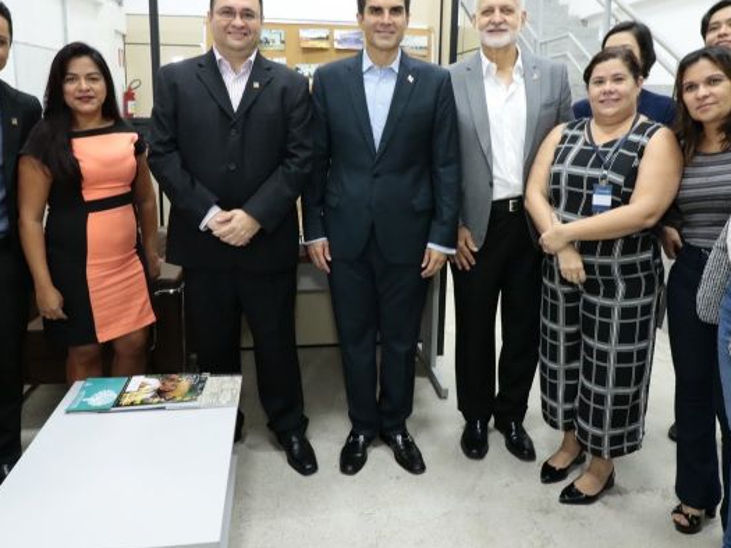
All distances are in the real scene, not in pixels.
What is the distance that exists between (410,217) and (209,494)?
3.55ft

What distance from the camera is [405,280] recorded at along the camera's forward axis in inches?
87.6

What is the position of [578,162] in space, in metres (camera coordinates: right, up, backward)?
(0.66, 0.35, -1.87)

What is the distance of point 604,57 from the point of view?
1.80 m

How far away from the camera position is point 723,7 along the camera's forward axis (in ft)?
7.00

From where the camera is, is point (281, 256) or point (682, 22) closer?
point (281, 256)

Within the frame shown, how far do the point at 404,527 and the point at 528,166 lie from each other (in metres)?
1.27

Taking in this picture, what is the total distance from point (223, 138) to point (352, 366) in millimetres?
949

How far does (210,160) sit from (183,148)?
0.36 feet

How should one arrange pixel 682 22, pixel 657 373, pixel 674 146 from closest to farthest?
pixel 674 146 → pixel 657 373 → pixel 682 22

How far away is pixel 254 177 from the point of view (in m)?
2.07

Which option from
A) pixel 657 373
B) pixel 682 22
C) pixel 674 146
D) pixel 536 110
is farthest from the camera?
pixel 682 22

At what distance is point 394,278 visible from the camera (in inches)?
87.6

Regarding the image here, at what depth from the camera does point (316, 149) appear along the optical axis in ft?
6.97

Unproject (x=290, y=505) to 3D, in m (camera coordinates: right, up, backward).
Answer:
(-0.26, -0.79, -2.17)

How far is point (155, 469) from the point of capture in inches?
63.0

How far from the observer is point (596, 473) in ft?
7.16

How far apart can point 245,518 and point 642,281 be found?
1.49m

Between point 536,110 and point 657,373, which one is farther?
point 657,373

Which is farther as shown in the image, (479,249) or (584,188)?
(479,249)

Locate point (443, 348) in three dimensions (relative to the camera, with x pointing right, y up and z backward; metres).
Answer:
(0.43, -0.40, -3.40)

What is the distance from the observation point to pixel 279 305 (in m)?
2.26

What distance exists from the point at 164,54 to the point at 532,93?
4.52 meters
